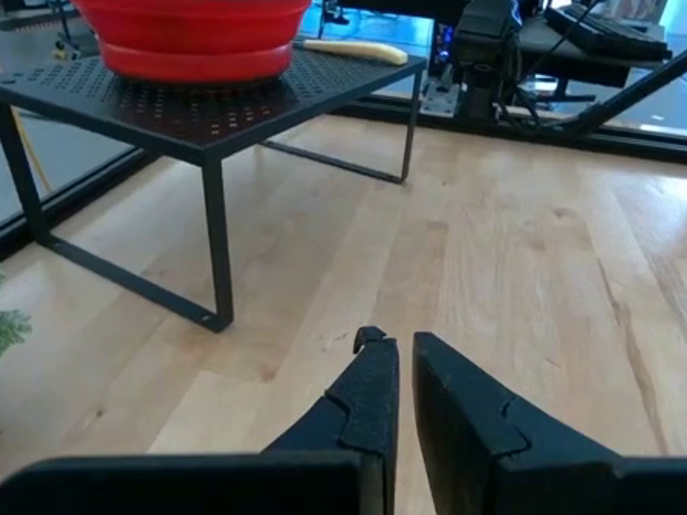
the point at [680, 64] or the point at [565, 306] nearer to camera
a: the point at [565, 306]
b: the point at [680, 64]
a
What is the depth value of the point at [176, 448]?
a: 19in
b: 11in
b
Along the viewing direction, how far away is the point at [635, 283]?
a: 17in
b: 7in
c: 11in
a
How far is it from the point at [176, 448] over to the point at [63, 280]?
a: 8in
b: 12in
a
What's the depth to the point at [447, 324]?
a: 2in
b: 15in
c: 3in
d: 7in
b
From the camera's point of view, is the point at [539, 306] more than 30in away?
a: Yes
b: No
b
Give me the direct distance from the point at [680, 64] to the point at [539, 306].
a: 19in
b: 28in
a
